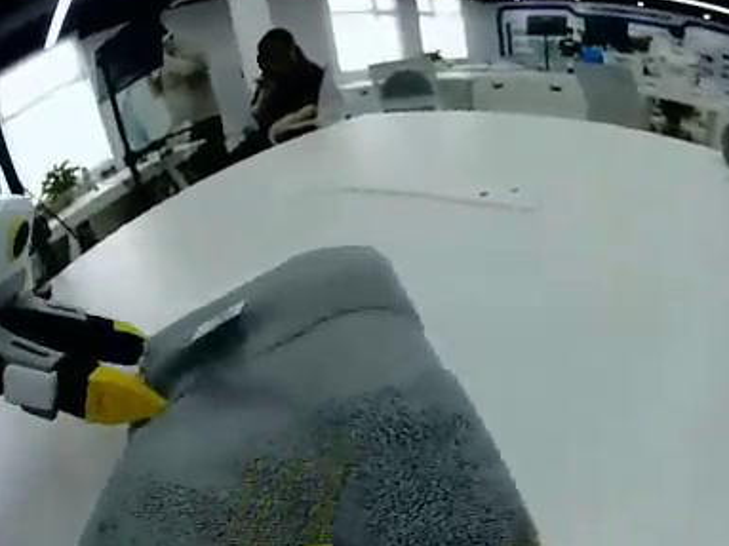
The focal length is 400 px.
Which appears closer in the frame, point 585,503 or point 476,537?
point 476,537

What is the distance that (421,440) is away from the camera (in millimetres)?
111

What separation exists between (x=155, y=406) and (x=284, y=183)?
0.476 metres

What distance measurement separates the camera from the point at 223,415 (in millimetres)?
151

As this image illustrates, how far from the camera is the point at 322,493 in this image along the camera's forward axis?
10.6 cm

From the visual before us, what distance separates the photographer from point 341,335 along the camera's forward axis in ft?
0.544

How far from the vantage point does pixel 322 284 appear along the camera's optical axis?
19.4 centimetres

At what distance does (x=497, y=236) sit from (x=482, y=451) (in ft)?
0.779

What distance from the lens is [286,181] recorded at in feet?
2.055

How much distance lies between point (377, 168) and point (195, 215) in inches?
11.31

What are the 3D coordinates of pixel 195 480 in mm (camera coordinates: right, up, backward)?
(-64, -70, -122)

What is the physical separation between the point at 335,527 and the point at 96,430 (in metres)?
0.215

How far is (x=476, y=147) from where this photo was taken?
1.994ft

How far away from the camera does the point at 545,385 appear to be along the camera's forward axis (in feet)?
0.567

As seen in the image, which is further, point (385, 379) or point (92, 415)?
point (92, 415)

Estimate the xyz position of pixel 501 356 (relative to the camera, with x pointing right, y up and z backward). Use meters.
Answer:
(0.071, -0.042, -0.196)

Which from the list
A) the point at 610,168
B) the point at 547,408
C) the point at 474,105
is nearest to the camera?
the point at 547,408

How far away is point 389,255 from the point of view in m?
0.318

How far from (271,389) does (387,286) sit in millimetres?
74

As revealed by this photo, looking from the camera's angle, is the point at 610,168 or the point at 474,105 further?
the point at 474,105

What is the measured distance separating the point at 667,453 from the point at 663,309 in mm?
114

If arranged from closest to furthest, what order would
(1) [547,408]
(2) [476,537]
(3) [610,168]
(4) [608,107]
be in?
1. (2) [476,537]
2. (1) [547,408]
3. (3) [610,168]
4. (4) [608,107]

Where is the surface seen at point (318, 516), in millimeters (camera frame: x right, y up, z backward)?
(-15, -69, -101)
